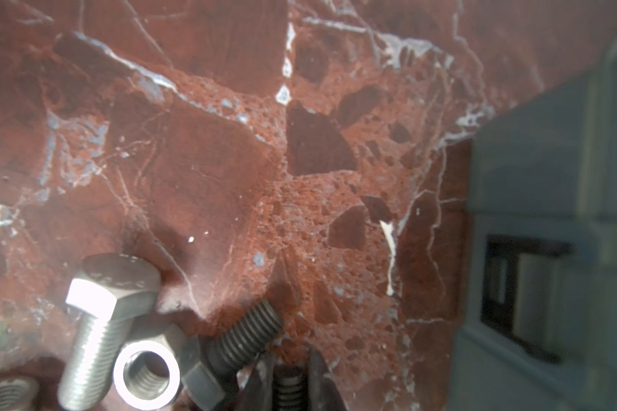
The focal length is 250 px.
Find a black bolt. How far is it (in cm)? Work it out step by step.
Location: (234, 349)
Opposite edges: (232, 326), (256, 354)
Apparent span = √((256 - 232)² + (354 - 326)²) = 37 px
Physical span ≈ 1.2 cm
Depth = focal length × physical span / apparent span = 250 × 1.2 / 37 = 8.1 cm
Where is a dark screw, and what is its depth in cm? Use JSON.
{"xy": [290, 399], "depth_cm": 8.2}
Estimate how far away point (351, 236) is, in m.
0.095
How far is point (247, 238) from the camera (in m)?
0.096
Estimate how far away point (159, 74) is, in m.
0.094
